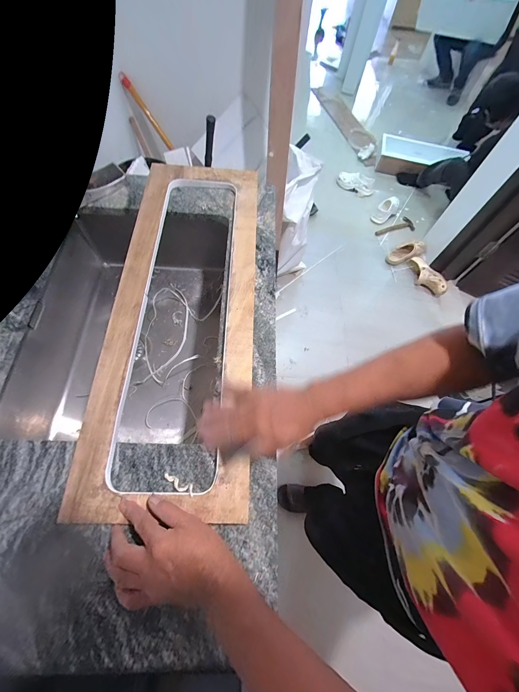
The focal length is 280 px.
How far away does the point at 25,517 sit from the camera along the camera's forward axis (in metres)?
0.37

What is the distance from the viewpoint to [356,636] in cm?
104.7

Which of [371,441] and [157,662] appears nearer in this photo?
[157,662]

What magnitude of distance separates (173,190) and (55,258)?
283 millimetres

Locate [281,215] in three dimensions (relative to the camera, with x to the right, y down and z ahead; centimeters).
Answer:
(9.5, -56.6, 122.2)

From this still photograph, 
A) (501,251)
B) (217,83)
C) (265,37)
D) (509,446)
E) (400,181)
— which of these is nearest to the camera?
(509,446)

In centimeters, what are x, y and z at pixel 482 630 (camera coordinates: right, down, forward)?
(15.6, 19.9, 19.7)

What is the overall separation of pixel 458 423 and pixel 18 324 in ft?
2.27

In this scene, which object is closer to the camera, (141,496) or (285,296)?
(141,496)

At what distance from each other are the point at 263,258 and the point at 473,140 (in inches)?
97.79

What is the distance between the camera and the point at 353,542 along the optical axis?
1.791 feet

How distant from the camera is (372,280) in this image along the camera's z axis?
1706 millimetres

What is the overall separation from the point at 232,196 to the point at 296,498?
3.507 ft

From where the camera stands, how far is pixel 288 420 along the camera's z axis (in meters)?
0.38

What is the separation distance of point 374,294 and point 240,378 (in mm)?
1476

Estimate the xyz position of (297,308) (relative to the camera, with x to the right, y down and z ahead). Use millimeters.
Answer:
(212, -209, 1554)

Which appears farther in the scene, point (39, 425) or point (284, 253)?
point (284, 253)

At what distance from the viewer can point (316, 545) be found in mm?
714

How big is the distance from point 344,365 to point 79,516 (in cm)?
141.8

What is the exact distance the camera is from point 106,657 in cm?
31.7

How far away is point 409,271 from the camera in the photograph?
1651 millimetres

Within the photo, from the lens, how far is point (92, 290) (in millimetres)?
742

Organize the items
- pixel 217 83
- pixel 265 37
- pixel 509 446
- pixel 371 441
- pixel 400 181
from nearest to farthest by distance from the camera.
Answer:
1. pixel 509 446
2. pixel 371 441
3. pixel 265 37
4. pixel 217 83
5. pixel 400 181
